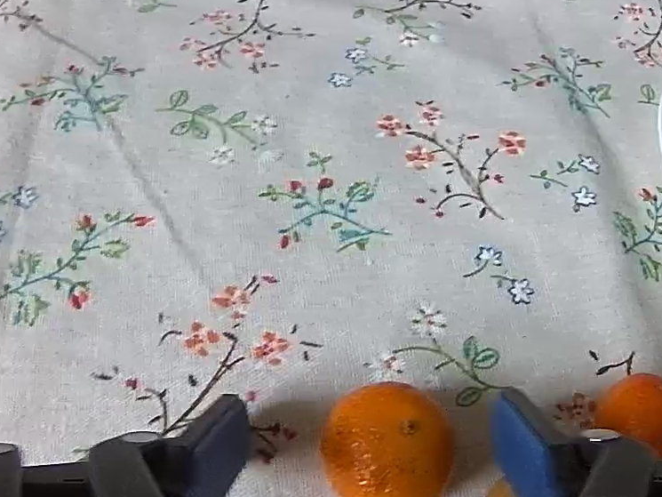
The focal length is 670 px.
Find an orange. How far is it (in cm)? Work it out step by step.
Pixel: (385, 445)
Edge pixels: (325, 471), (451, 429)
Size in pixels = sqrt((451 - 325)^2 + (471 - 429)^2) = 133 px
True size ≈ 3.1 cm
Distance from the camera = focal length * true size / size in pixels = 670 * 3.1 / 133 = 15.6 cm
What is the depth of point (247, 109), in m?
0.240
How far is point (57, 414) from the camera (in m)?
0.160
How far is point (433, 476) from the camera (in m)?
0.147
